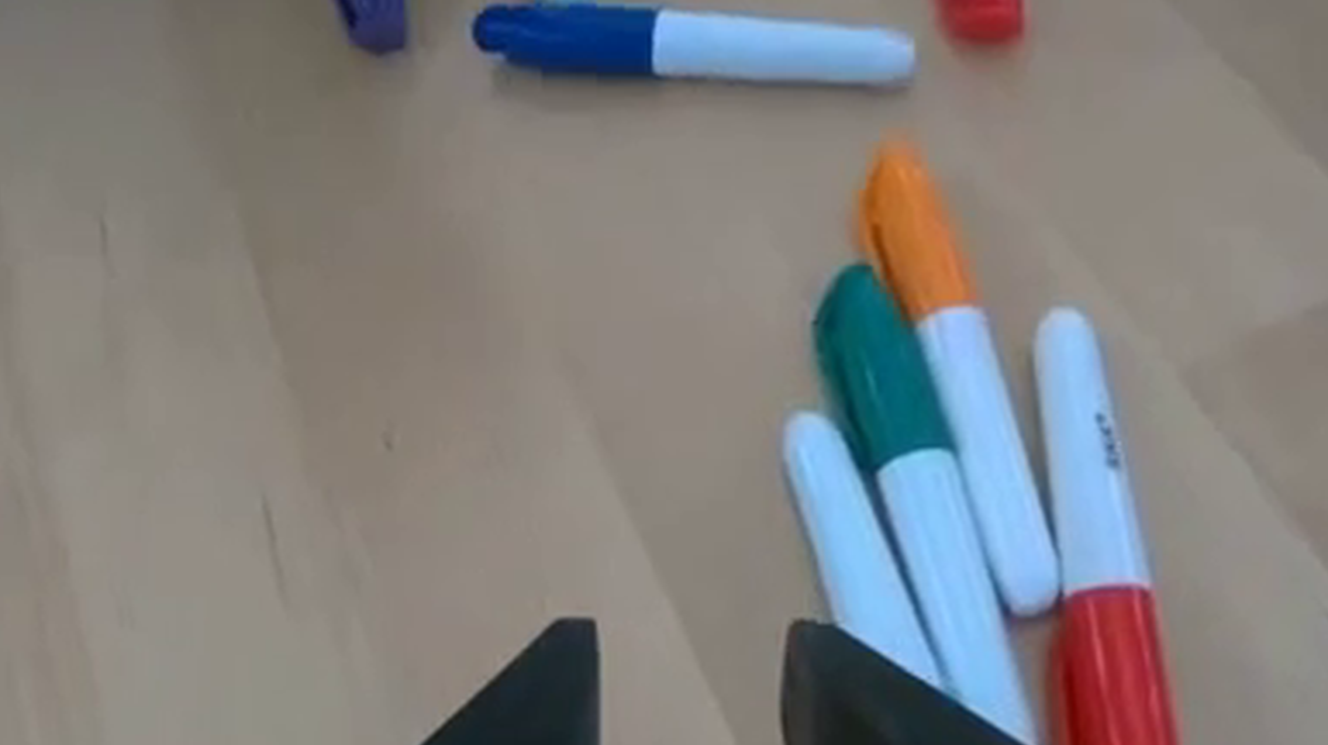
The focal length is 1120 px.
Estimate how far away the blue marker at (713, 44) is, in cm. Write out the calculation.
True span ~ 8.8 cm
Opposite edges: (473, 34), (911, 53)
Apparent span = sqrt((911 - 473)**2 + (53 - 34)**2) = 438 px
Depth = focal length * true span / apparent span = 1120 * 8.8 / 438 = 22.5 cm
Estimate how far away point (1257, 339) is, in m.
0.189
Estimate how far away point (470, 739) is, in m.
0.078
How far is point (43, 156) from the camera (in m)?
0.246
